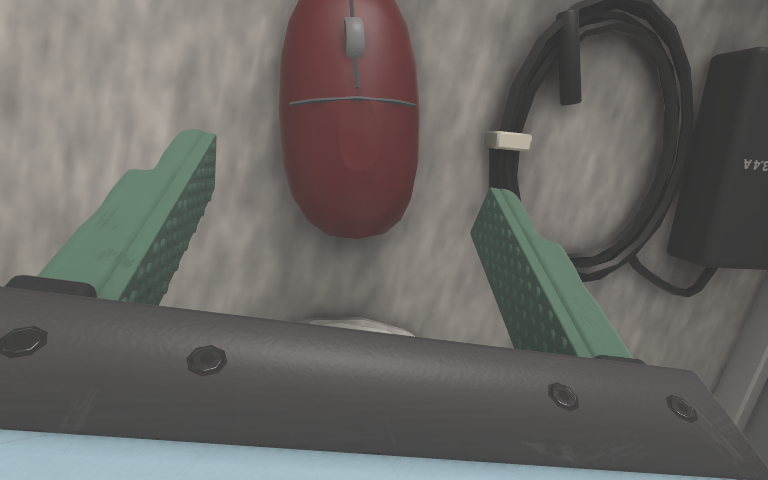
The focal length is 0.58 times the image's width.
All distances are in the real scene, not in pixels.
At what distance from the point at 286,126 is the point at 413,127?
0.053m

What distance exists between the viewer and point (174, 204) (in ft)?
0.341

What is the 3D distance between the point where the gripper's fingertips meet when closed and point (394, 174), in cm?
3.9

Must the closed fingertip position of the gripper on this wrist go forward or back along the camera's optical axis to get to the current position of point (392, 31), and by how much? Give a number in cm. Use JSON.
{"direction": "forward", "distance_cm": 3.5}

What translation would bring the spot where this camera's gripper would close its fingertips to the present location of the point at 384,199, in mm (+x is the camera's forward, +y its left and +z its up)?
(36, -10, -1)

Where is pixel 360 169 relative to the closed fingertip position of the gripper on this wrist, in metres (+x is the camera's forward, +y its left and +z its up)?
(0.029, 0.000, 0.011)

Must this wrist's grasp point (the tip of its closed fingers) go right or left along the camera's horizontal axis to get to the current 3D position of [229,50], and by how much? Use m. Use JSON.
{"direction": "left", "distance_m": 0.057}

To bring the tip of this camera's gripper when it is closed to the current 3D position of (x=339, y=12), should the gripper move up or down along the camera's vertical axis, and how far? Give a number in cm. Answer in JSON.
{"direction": "up", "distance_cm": 7.4}

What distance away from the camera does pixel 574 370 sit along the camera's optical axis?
0.072 meters

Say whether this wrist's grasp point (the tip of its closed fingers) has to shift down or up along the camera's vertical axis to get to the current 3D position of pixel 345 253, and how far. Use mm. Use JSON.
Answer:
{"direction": "down", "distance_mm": 24}

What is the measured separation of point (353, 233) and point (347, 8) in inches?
3.59

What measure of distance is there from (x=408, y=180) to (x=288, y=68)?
6.7 centimetres

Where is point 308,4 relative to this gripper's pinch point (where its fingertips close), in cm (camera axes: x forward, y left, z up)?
(3.2, 2.1, 7.8)

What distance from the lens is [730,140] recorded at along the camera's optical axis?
0.225 m

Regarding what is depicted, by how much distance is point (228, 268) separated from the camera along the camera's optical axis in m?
0.218

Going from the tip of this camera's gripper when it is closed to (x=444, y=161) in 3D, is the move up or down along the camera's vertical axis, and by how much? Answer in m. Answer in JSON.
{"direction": "up", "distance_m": 0.022}

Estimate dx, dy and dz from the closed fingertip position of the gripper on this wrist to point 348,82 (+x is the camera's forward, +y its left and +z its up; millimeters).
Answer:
(26, 4, 44)

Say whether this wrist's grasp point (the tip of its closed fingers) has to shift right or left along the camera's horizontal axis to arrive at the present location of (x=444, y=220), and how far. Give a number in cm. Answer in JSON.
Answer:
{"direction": "right", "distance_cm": 4.1}

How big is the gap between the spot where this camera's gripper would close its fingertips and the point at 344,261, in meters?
0.082

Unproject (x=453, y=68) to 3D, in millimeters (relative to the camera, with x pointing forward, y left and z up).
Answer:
(216, -33, 82)
